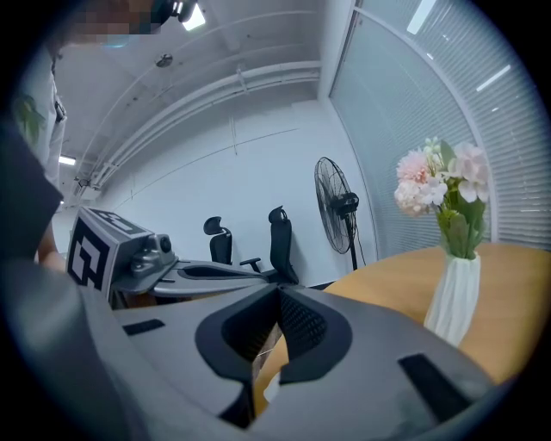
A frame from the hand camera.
farther one between the surface at (358, 290) and the surface at (276, 265) = The surface at (276, 265).
camera proximity the surface at (238, 238) vs the surface at (362, 288) = The surface at (362, 288).
the surface at (209, 221) camera depth = 1190mm.
the surface at (358, 290) to the surface at (258, 288) dist = 439mm.
the surface at (275, 218) depth estimate = 1336mm.
measured distance the surface at (209, 221) to the surface at (275, 218) = 659mm.
